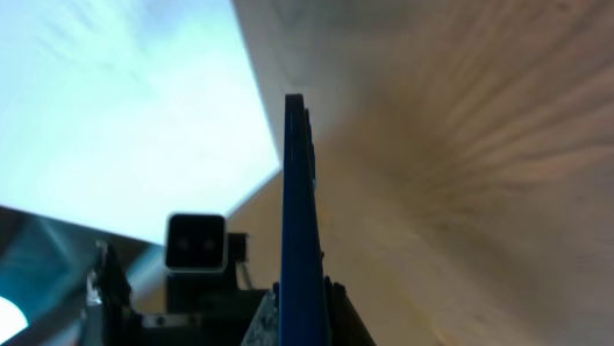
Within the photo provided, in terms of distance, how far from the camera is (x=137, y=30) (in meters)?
0.379

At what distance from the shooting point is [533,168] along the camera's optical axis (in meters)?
0.237

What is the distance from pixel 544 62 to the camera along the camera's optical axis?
0.179m

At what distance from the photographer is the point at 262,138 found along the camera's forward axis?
2.674 ft

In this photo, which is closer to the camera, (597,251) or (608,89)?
(608,89)

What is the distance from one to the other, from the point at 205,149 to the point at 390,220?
1.119ft

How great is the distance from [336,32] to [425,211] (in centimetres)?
23.1

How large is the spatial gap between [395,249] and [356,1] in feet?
1.651

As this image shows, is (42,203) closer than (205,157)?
Yes

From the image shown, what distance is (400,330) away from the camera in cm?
96.2

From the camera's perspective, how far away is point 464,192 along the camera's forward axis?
1.080 ft

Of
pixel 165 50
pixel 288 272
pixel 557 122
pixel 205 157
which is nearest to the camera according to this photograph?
pixel 288 272

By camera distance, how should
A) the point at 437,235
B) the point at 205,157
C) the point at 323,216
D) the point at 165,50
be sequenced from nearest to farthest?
the point at 165,50
the point at 437,235
the point at 205,157
the point at 323,216

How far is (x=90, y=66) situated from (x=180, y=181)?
349 millimetres

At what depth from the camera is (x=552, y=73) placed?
0.590 ft

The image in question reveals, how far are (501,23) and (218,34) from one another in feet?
1.202

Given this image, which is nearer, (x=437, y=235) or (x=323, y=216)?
(x=437, y=235)

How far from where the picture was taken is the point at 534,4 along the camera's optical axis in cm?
16.4

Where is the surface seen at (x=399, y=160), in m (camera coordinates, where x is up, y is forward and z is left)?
(0.013, 0.390, -0.094)

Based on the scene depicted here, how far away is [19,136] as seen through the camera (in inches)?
14.59

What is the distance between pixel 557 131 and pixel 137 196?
602mm

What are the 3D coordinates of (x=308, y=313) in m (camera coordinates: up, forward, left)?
(-0.026, 0.070, 0.000)

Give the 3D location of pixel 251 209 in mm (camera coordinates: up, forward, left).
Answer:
(-101, 1050, 155)
